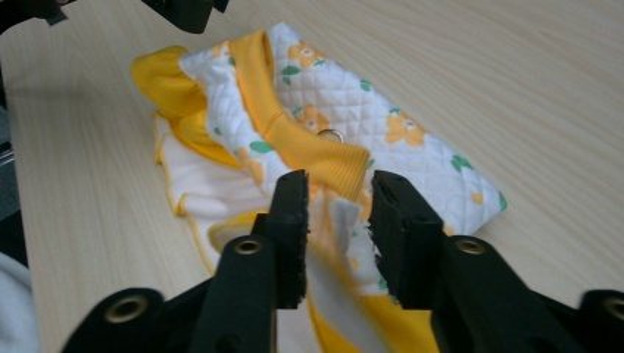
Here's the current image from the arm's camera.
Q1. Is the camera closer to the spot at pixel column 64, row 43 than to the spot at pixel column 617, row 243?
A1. no

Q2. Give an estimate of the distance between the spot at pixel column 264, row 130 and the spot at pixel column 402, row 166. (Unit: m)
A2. around 0.082 metres

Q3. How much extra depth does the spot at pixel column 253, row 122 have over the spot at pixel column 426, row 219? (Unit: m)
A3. around 0.090 metres

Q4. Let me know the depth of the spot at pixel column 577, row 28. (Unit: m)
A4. around 0.272 metres

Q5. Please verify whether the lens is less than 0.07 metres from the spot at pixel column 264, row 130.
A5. no

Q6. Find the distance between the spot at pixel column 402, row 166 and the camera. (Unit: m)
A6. around 0.186 metres

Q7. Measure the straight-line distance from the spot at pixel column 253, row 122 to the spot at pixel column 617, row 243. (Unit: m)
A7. around 0.214 metres

